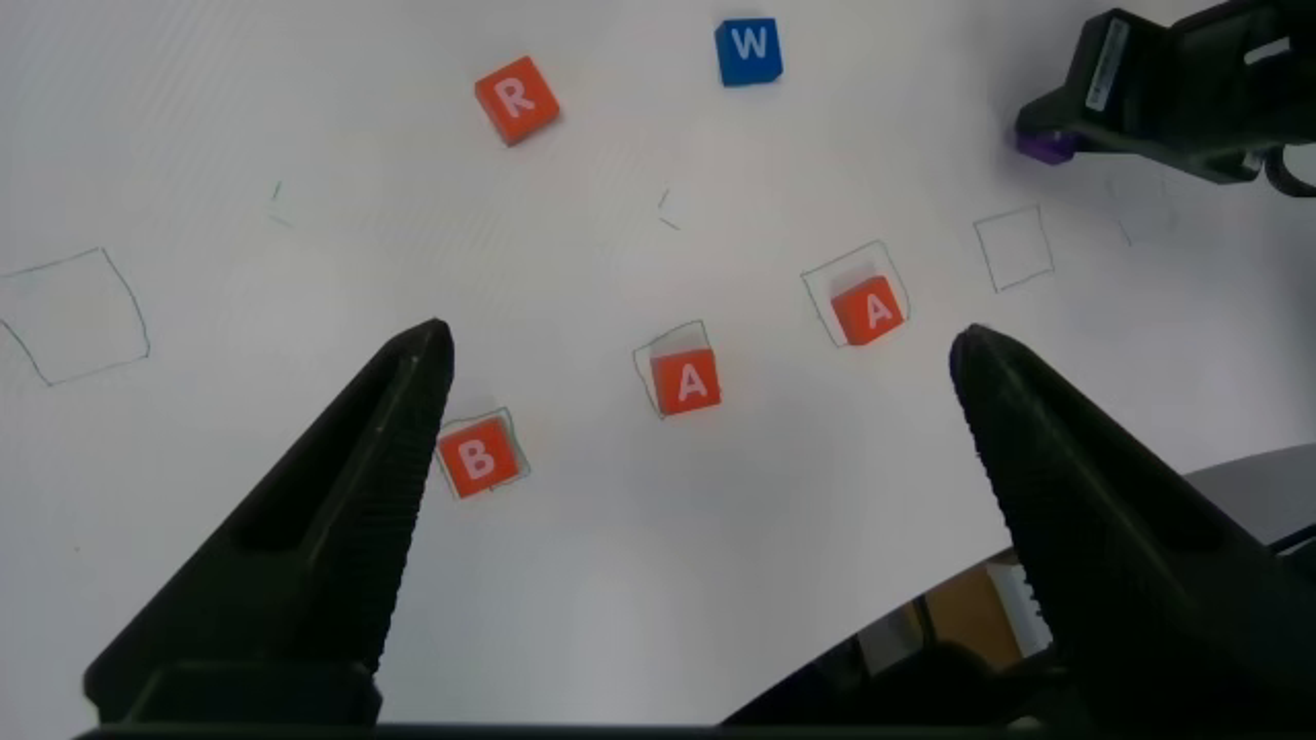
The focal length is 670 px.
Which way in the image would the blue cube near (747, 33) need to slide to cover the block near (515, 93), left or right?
Left.
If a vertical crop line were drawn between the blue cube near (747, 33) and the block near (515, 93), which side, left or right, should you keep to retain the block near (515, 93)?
Left.
